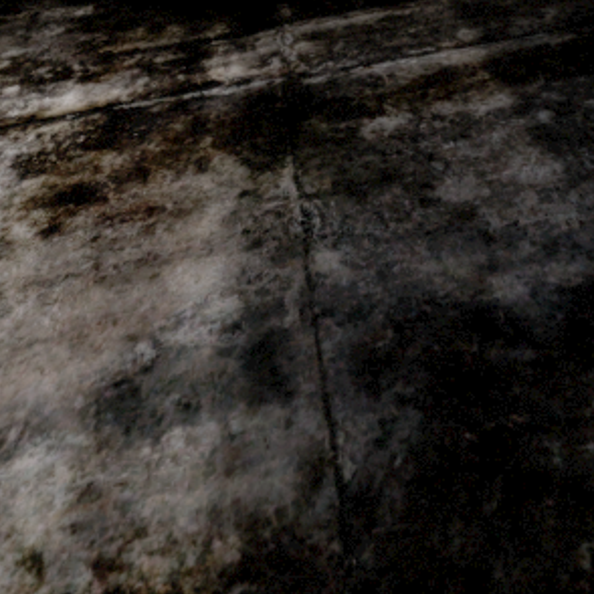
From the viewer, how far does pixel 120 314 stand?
129 inches

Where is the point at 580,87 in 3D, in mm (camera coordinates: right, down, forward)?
(1837, -1358, 3827)

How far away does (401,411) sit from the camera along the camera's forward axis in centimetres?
259

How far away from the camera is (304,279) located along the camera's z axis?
3.18 m

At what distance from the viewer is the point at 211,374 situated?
115 inches

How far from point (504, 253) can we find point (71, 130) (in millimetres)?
3091

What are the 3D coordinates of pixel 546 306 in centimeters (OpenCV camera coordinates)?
(111, 4, 275)

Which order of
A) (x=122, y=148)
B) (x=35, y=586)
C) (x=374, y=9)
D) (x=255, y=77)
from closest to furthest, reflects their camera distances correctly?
1. (x=35, y=586)
2. (x=122, y=148)
3. (x=255, y=77)
4. (x=374, y=9)

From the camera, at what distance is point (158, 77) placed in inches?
194

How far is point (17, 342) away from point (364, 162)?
197cm

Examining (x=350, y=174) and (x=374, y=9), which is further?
(x=374, y=9)

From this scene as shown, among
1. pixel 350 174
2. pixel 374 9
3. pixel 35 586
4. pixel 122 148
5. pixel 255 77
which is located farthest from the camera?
pixel 374 9

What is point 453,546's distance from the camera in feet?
7.23

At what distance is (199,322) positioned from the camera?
124 inches

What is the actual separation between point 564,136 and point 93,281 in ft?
8.84

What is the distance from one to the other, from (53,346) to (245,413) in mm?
1043

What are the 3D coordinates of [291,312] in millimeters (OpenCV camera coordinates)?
(-4, 55, 3061)

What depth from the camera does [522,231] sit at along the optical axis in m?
3.09

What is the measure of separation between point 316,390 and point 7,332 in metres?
1.56

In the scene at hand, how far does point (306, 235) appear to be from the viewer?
3398 mm

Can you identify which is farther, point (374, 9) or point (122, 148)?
point (374, 9)

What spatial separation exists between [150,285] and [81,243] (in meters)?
0.59
